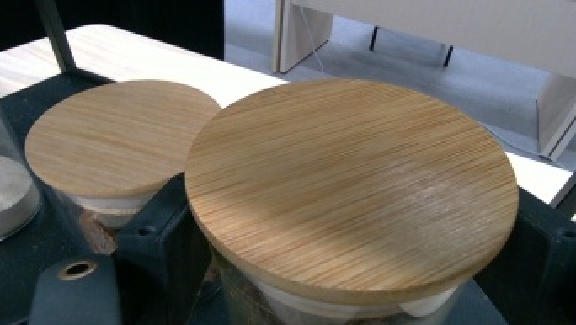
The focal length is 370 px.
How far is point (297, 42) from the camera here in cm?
177.4

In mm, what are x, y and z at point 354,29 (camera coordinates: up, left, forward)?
(839, -422, 2299)

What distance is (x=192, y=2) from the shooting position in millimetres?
1301

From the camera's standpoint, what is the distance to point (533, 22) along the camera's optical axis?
1182mm

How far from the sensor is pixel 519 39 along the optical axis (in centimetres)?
123.5

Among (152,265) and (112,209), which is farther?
(112,209)

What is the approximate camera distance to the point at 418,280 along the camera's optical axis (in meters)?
0.048

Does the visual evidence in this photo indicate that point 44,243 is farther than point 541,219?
Yes

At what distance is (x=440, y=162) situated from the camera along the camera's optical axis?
0.214 feet

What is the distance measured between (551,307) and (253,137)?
63mm

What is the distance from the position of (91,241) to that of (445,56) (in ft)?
7.553

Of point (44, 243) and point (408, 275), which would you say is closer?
point (408, 275)

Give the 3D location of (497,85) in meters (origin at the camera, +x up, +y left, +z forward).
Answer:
(0.412, -1.116, 1.901)

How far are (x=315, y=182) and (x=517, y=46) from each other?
149.0 cm

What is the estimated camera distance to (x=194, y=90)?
0.514ft

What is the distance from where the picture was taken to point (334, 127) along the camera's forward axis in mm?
74

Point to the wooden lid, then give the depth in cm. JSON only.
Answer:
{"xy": [354, 186], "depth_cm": 6.1}

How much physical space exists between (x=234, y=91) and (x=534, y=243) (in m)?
0.318
